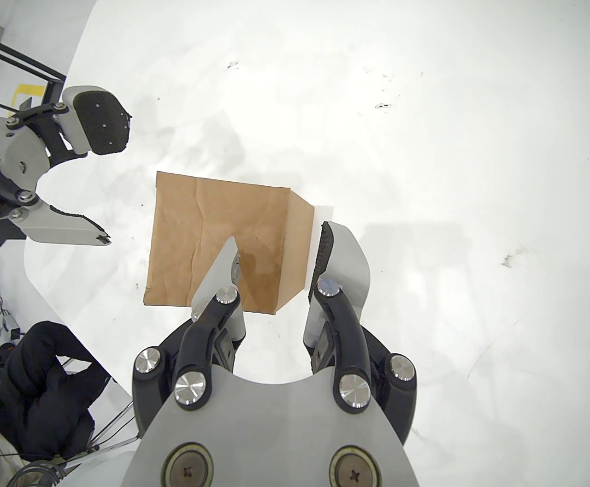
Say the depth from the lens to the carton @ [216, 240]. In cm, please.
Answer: 14cm or so.
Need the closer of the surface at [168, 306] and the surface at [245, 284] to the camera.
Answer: Looks like the surface at [245, 284].
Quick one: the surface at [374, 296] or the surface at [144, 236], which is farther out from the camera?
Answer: The surface at [144, 236], by depth.
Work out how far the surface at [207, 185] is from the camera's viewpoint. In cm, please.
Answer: 14cm or so.
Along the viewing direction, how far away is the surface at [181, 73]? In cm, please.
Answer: Around 28cm.
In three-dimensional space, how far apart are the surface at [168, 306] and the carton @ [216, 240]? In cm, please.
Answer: They're about 19cm apart.
